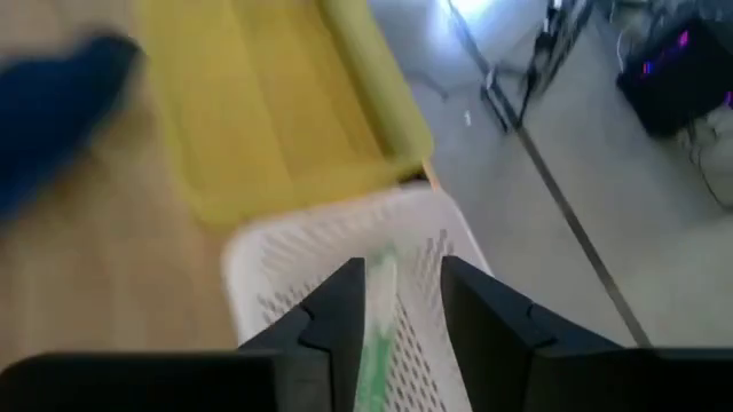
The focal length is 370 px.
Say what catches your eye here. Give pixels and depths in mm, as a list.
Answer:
- green toothbrush (376, 326): 270 mm
- basket (332, 258): 274 mm

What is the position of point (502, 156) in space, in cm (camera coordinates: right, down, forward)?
(58.3, -22.6, 168.3)

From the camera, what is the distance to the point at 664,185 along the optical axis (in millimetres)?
2032

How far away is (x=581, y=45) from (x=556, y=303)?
1.87m

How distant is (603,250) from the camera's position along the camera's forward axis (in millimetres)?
1636

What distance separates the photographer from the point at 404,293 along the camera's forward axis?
29.4 centimetres

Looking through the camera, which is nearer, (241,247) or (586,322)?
(241,247)

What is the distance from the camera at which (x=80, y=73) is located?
240 millimetres

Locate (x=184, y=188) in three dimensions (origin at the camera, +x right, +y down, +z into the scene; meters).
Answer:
(-0.140, -0.013, 0.274)

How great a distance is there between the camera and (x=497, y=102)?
1.81 m

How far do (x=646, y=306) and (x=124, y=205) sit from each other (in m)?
1.94

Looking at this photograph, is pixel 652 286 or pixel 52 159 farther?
pixel 652 286

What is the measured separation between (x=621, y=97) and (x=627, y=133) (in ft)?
1.00

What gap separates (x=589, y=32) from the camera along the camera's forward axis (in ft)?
8.29

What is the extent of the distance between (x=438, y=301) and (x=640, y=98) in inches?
103.52

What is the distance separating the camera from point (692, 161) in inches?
87.35

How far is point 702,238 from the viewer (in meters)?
1.93
